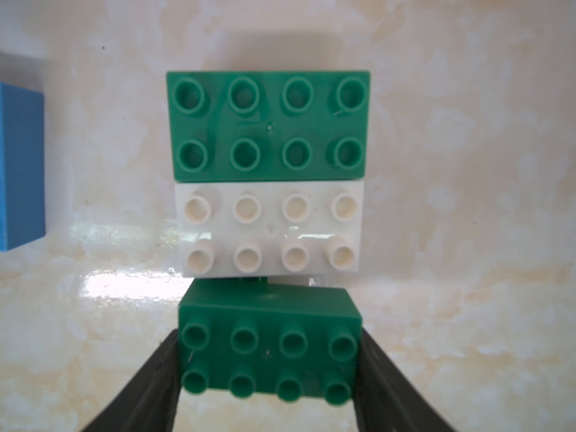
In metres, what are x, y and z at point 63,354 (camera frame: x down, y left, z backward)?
(0.071, 0.123, -0.123)

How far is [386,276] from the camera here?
13.8cm

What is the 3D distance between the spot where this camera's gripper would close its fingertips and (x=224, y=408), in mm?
81

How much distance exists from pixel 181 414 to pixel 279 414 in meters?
0.058

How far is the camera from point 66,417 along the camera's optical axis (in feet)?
0.431

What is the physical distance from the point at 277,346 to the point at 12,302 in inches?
5.61

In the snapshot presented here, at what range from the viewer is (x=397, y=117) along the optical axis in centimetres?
12.1

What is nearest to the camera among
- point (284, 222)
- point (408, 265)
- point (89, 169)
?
point (284, 222)

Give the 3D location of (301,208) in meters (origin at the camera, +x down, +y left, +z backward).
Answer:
(-0.002, -0.004, -0.081)

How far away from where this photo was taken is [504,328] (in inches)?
6.12

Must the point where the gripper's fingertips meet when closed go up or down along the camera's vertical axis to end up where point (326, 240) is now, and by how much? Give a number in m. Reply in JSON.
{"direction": "up", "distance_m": 0.040}

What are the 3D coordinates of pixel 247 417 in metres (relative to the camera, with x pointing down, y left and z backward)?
(0.112, 0.025, -0.146)

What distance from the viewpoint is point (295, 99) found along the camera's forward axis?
0.246 ft

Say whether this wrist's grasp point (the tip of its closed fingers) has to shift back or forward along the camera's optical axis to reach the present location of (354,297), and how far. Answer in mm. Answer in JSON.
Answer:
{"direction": "forward", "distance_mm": 42}

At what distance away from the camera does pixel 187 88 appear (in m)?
0.070

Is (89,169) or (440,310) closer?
(89,169)

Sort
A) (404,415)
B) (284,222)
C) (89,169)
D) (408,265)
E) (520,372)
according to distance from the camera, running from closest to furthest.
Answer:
(404,415), (284,222), (89,169), (408,265), (520,372)

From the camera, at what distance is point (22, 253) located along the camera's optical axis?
0.110 metres

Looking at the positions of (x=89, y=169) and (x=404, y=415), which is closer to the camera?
(x=404, y=415)

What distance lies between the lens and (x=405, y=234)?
134 mm

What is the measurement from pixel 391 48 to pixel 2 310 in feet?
0.752

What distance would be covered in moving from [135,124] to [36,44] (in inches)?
1.98

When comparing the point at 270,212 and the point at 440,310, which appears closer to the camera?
the point at 270,212

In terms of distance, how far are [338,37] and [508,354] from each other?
0.635ft

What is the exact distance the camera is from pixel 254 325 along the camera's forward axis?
81 mm

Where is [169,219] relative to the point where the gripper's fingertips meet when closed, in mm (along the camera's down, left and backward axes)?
(-47, 51, -20)

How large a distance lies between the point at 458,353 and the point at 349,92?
159mm
